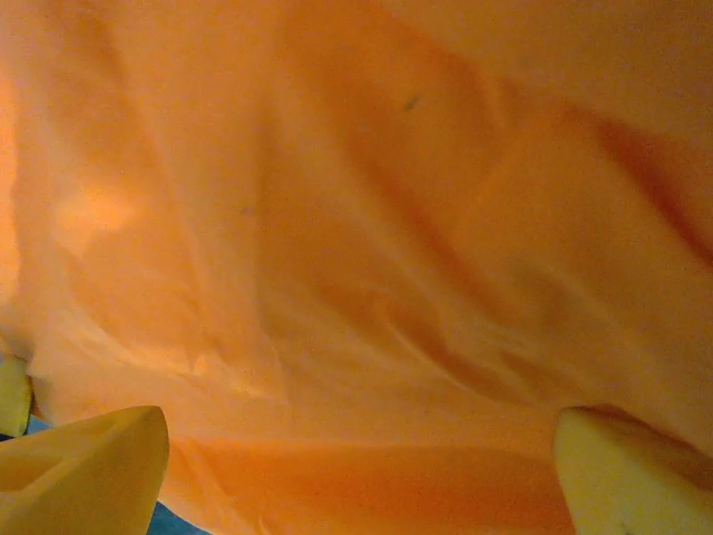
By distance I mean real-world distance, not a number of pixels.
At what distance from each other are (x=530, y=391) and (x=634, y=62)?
6.6 centimetres

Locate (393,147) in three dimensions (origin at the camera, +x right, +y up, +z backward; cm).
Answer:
(0.6, 2.3, -8.4)

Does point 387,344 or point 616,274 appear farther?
point 387,344

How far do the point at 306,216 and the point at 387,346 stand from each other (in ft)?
0.120

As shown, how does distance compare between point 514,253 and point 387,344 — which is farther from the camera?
point 387,344

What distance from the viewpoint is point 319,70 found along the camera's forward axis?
0.084 meters

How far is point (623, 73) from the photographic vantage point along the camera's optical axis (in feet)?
0.206

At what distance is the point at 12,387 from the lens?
338 millimetres

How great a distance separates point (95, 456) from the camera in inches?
2.74

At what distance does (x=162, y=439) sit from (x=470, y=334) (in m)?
0.069

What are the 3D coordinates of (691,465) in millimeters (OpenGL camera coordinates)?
(54, -33, -70)

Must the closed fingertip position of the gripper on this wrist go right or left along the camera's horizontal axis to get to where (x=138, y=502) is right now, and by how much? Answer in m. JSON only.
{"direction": "left", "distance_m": 0.043}

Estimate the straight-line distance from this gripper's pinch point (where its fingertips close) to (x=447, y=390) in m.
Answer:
0.024

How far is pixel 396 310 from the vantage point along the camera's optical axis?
101 millimetres

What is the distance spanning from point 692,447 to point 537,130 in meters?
0.060

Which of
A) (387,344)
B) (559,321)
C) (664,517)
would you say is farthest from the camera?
(387,344)

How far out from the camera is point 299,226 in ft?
0.348

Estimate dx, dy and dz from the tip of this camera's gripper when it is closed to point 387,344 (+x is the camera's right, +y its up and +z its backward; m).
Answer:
(0.006, 0.016, -0.012)

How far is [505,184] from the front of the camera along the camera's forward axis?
7.7 centimetres

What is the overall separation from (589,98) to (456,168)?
2.4 centimetres

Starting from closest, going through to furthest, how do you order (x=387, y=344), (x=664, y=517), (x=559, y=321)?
(x=664, y=517) → (x=559, y=321) → (x=387, y=344)

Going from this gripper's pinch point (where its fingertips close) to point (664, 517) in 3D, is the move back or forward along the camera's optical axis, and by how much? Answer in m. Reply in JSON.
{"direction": "back", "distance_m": 0.031}

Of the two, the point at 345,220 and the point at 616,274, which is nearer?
the point at 616,274

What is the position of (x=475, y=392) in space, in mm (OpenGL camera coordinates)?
(27, -30, -102)

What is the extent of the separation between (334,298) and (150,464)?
53 millimetres

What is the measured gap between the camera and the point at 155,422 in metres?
0.089

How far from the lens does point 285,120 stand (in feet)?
0.306
